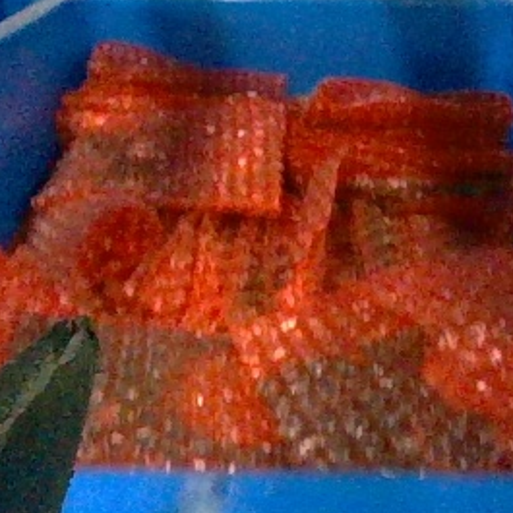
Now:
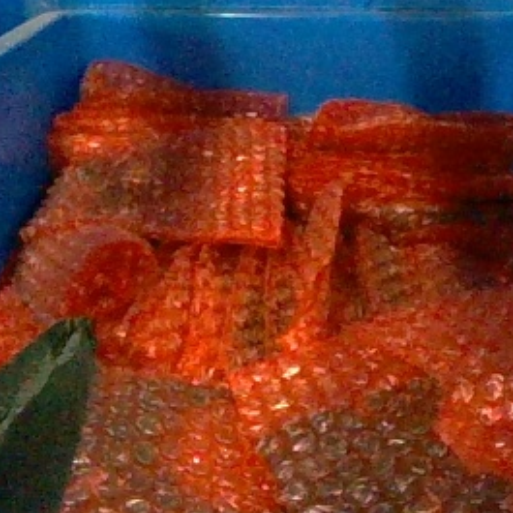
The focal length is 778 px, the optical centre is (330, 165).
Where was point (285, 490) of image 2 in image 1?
[282, 425]
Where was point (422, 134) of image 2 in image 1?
[415, 112]
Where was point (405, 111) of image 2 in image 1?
[399, 90]
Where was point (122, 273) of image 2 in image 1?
[129, 238]
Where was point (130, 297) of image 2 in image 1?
[137, 259]
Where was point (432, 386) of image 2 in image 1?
[420, 335]
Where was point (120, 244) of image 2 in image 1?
[127, 212]
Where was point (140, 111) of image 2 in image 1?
[144, 89]
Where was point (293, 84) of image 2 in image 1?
[292, 64]
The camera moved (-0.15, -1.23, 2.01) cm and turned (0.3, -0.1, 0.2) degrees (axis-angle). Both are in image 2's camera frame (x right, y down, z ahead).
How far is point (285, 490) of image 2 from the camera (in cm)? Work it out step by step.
Match in image 1: (282, 425)
Lens distortion: small
With the camera's turn undone = (282, 425) rotated by (-0.3, 0.1, -0.2) degrees = (284, 430)
Disparity in y = 430 - 490 = -60 px
Pixels from centre = 430 - 165 = 265 px
Depth = (focal length * move down - pixels from centre * move ahead) / disparity = (778 * (-1.23) - 265 * 2.01) / (-60) = (-956.94 - 532.65) / (-60) = -1489.59 / (-60) = 24.8 cm
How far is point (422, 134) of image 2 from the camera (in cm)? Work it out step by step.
Match in image 1: (415, 112)
Lens distortion: small
With the camera's turn undone = (415, 112) rotated by (-0.3, 0.1, -0.2) degrees = (416, 116)
Disparity in y = 116 - 134 = -18 px
Pixels from centre = 116 - 165 = -49 px
Depth = (focal length * move down - pixels from centre * move ahead) / disparity = (778 * (-1.23) - (-49) * 2.01) / (-18) = (-956.94 - (-98.49)) / (-18) = -858.45 / (-18) = 47.7 cm
